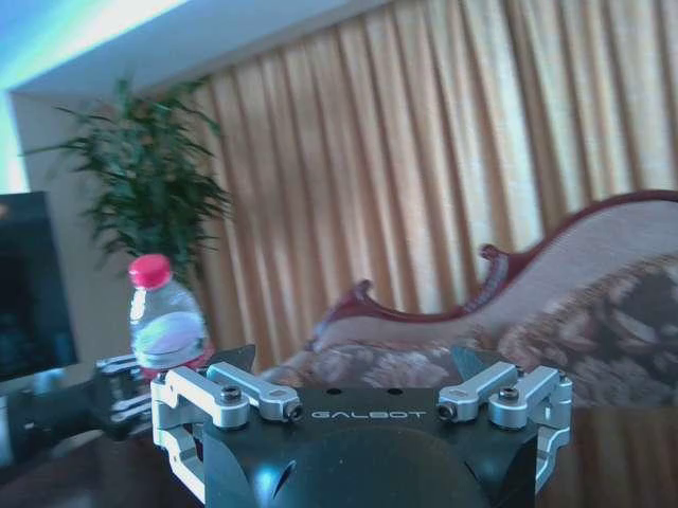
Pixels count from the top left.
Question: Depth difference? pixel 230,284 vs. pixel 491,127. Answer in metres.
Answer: The difference in camera distance, pixel 230,284 minus pixel 491,127, is 0.69 m.

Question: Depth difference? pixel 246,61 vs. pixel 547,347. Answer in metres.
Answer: The difference in camera distance, pixel 246,61 minus pixel 547,347, is 1.27 m.

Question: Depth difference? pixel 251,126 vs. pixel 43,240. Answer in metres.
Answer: The difference in camera distance, pixel 251,126 minus pixel 43,240, is 0.48 m.

